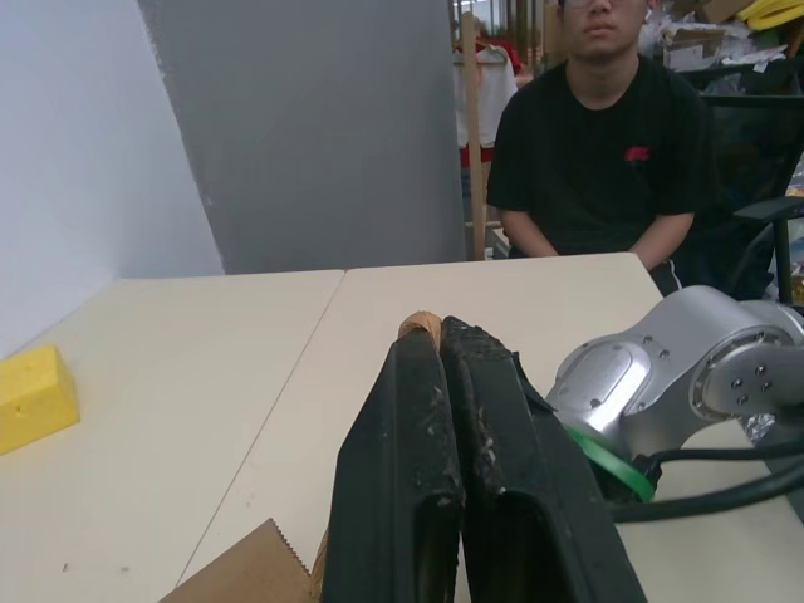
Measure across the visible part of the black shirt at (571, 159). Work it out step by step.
True span ≈ 39.9 cm
Edge pixels: (492, 167), (710, 147)
Apparent span = √((710 - 492)² + (167 - 147)²) = 219 px
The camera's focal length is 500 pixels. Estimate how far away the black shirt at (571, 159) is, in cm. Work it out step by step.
Distance = focal length × true span / apparent span = 500 × 39.9 / 219 = 91.1 cm
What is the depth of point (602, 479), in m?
0.21
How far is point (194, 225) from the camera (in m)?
0.97
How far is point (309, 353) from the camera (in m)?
0.54
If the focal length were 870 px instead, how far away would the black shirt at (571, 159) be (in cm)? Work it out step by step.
Distance = focal length × true span / apparent span = 870 × 39.9 / 219 = 158.5 cm
